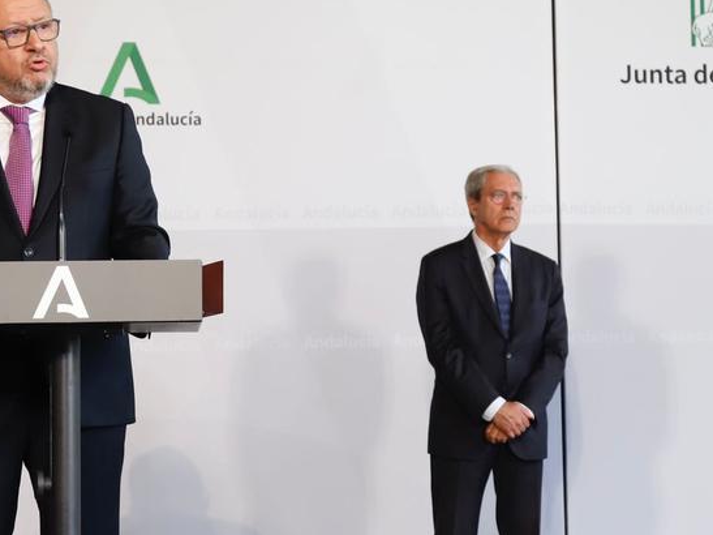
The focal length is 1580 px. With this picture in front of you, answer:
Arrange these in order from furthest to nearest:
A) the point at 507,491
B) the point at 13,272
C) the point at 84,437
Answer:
1. the point at 507,491
2. the point at 84,437
3. the point at 13,272

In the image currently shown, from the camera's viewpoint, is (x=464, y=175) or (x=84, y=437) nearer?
(x=84, y=437)

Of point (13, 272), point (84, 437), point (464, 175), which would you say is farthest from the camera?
point (464, 175)

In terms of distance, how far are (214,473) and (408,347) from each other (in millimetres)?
889

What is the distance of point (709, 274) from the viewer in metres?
6.26

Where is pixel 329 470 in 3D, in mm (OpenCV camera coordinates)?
(-105, 779, 6070)

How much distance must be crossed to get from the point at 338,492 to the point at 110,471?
2852 millimetres

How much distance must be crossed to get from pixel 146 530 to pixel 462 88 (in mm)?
2104

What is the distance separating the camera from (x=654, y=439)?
6.18 metres

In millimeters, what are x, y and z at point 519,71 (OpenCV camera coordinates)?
(639, -769, 6270)

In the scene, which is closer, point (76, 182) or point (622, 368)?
point (76, 182)

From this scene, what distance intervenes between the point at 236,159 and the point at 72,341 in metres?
3.48

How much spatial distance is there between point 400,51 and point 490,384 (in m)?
1.64

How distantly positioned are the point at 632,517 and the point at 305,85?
2106 millimetres

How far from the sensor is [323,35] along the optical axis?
20.4ft

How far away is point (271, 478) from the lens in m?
6.06

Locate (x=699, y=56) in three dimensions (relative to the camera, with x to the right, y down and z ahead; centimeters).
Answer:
(136, -83, 636)

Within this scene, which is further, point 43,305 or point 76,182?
point 76,182

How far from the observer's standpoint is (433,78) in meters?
6.24

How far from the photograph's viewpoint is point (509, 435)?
5.12 meters

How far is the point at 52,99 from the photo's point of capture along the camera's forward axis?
3271 mm

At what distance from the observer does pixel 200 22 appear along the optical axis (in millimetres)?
6184

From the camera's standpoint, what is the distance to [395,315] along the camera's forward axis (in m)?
6.13
